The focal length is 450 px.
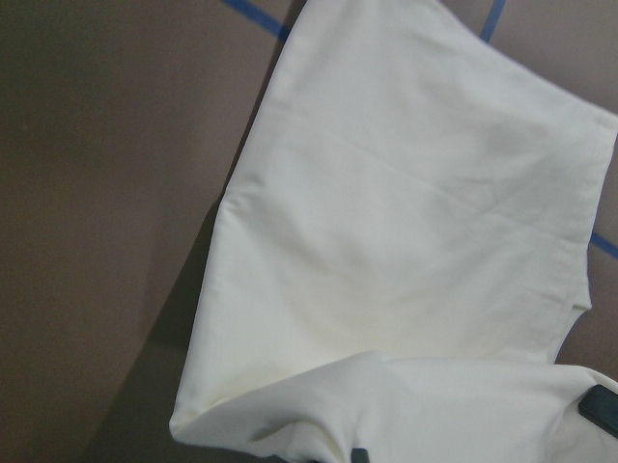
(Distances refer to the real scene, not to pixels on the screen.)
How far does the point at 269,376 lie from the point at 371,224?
0.129m

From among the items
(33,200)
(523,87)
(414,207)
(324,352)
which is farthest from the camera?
(523,87)

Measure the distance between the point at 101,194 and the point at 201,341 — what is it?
112 mm

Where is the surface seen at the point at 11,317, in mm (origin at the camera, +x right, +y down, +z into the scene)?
(-177, 50, 265)

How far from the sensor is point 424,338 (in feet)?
1.136

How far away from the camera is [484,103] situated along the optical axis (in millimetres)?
357

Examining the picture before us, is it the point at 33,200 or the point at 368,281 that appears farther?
the point at 368,281

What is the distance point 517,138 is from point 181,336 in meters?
0.303

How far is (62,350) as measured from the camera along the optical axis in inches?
10.78

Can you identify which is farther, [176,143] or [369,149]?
[369,149]

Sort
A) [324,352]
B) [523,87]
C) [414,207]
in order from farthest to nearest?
[523,87], [414,207], [324,352]

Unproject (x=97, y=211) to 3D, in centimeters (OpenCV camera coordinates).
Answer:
(-13.2, -1.4, 27.9)

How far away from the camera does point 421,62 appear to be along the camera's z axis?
34.3 cm

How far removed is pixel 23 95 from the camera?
0.266m

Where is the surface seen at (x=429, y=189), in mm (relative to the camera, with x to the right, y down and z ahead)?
(92, -34, 346)

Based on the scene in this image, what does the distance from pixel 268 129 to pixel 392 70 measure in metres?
0.108

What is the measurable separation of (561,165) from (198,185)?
30.3cm

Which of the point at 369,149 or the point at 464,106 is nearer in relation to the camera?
the point at 369,149

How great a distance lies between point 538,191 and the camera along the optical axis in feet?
1.236

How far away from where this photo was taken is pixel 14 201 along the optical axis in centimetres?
26.5

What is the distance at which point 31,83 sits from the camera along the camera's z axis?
268 millimetres

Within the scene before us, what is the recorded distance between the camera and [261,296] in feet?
1.003

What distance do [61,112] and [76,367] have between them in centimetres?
15.7
